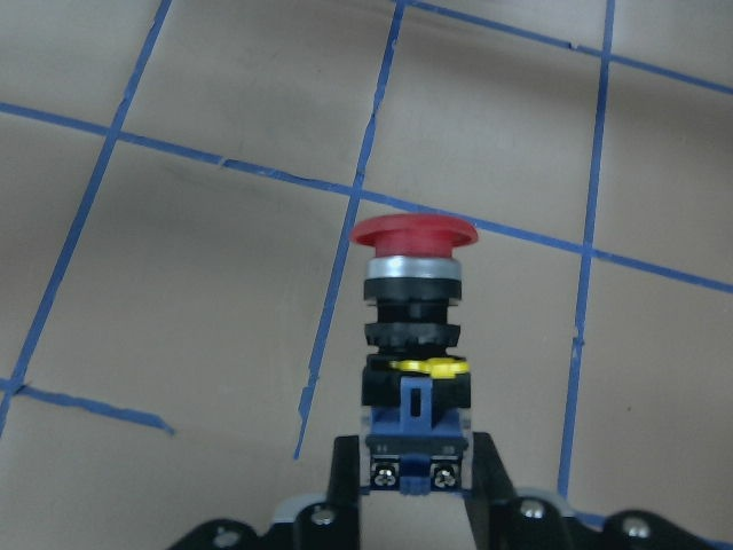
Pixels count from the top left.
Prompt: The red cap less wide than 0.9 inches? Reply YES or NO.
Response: YES

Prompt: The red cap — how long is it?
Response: around 1.4 inches

